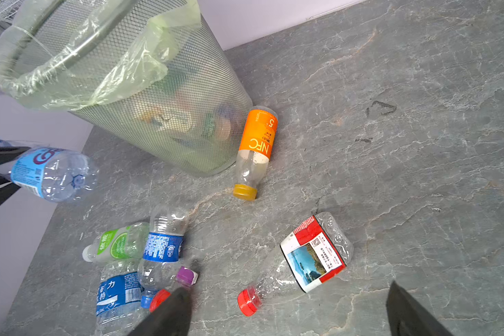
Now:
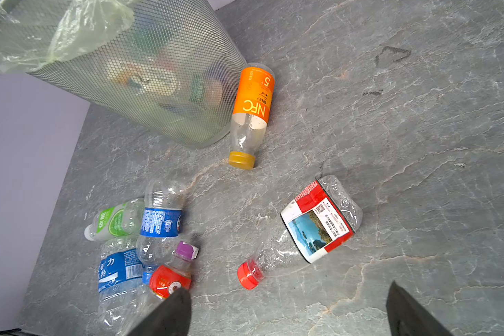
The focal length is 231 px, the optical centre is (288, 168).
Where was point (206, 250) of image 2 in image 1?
[205, 276]
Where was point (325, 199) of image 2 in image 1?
[321, 233]
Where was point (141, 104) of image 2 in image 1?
[157, 138]
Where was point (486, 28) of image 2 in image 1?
[457, 95]
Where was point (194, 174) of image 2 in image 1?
[197, 201]
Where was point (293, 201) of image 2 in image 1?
[292, 234]
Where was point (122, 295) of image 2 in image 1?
[120, 318]
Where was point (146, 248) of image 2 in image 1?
[148, 272]
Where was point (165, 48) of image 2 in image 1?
[185, 91]
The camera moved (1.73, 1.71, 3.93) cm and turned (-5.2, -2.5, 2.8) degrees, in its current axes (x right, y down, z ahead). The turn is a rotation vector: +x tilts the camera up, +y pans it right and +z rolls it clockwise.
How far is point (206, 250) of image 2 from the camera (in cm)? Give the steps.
Same point in image 1: (205, 276)
Lens distortion: small, but non-square pixels can throw off triangulation
Depth ≈ 37.5 cm
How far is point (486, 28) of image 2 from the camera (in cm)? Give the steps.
Same point in image 1: (457, 95)
Lens distortion: small, but non-square pixels can throw off triangulation
Depth ≈ 30.2 cm
